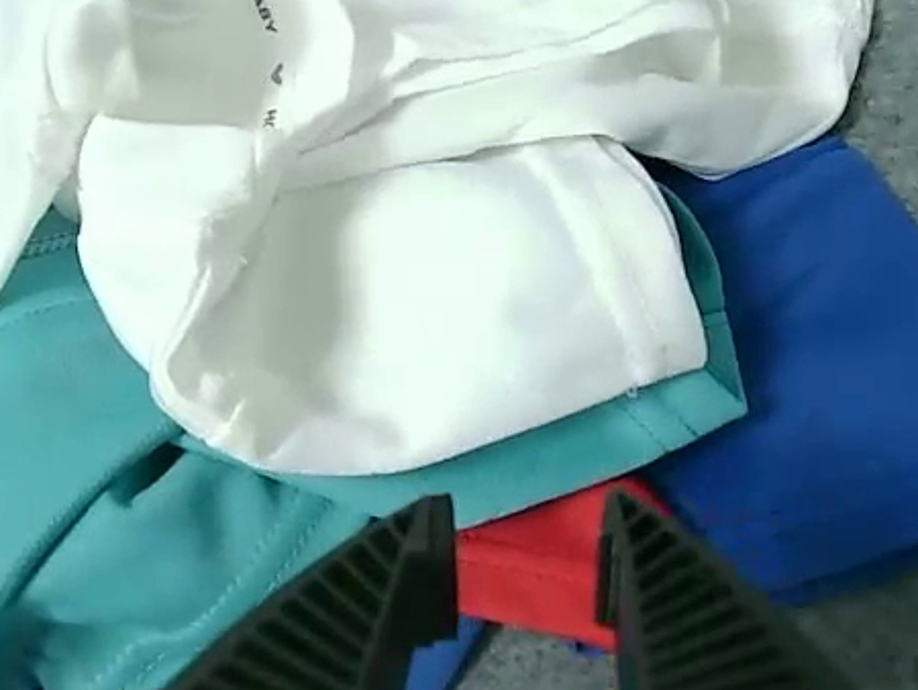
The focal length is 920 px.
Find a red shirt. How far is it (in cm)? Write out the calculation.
Location: (529, 576)
Edge pixels: (538, 631), (571, 494)
Span in the image = √((571 − 538)² + (631 − 494)²) = 141 px
Real span ≈ 2.9 cm
Depth = focal length × real span / span in the image = 920 × 2.9 / 141 = 18.9 cm
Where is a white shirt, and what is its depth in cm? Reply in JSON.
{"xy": [427, 239], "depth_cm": 19.0}
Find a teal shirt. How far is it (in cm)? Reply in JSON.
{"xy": [19, 482], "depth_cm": 17.7}
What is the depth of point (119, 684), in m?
0.196
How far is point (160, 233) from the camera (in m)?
0.172
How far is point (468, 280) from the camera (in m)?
0.185
